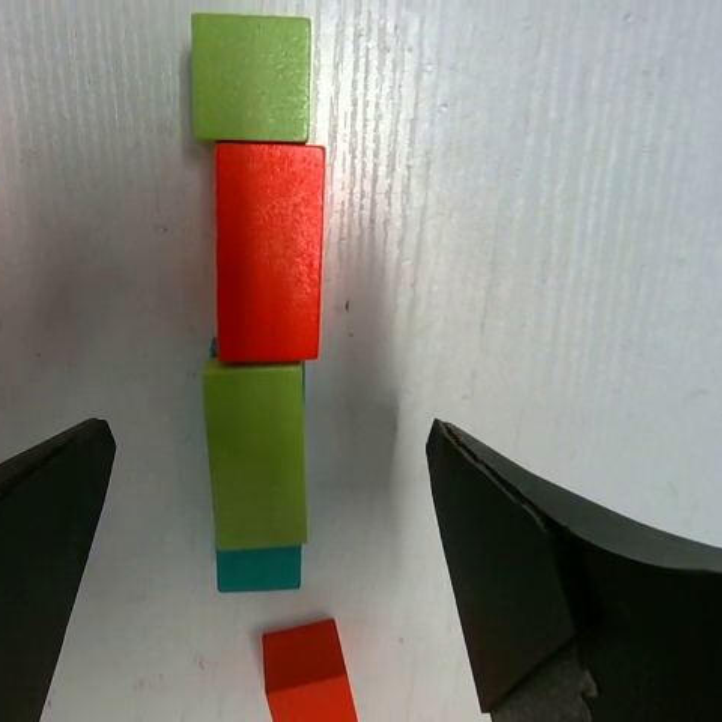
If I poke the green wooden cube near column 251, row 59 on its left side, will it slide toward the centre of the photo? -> Yes.
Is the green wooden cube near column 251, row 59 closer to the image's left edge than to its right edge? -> Yes.
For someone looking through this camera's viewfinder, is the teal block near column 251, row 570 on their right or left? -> Left.
